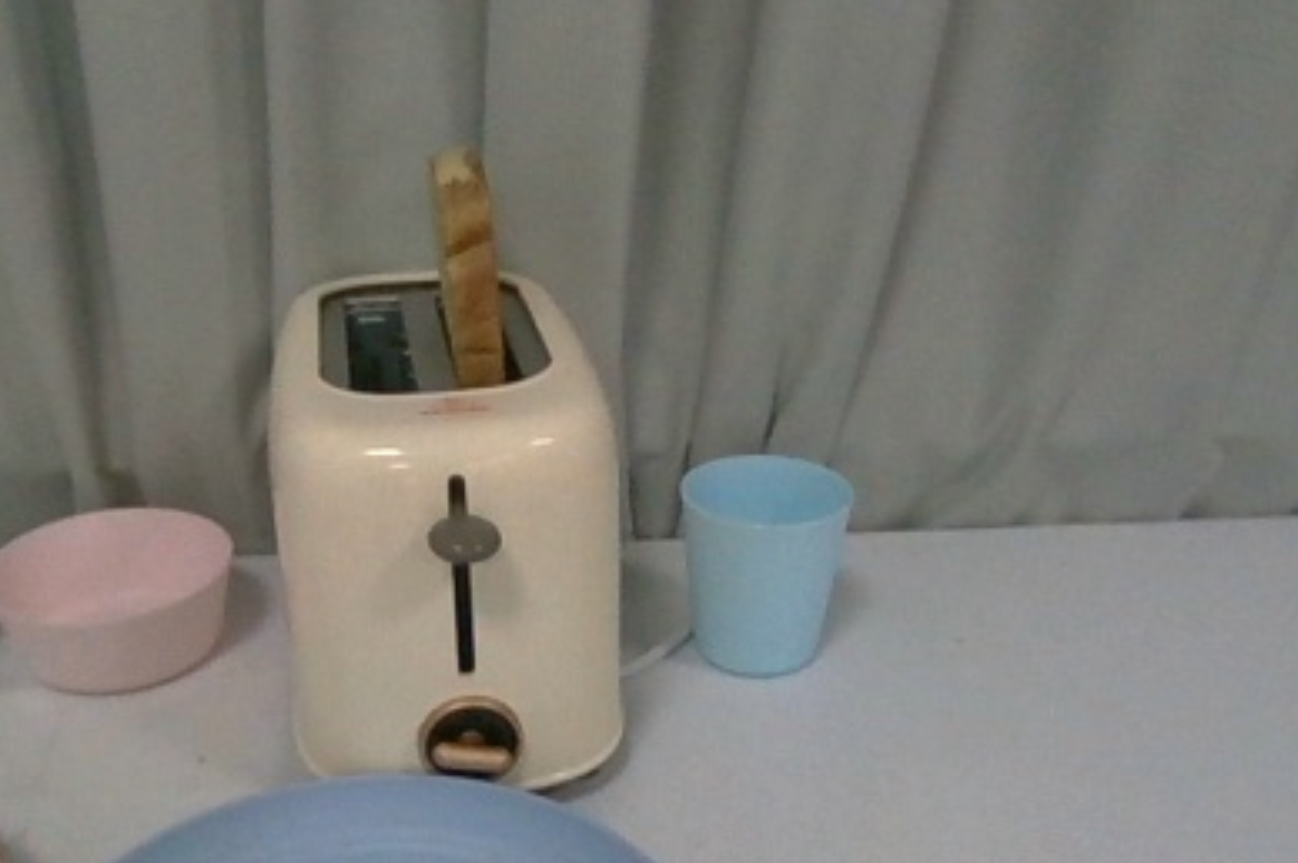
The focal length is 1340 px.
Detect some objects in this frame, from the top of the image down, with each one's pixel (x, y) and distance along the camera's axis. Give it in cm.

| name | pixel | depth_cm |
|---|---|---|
| bread slice | [459, 188] | 49.7 |
| light blue cup | [764, 536] | 56.9 |
| cream toaster | [449, 553] | 45.1 |

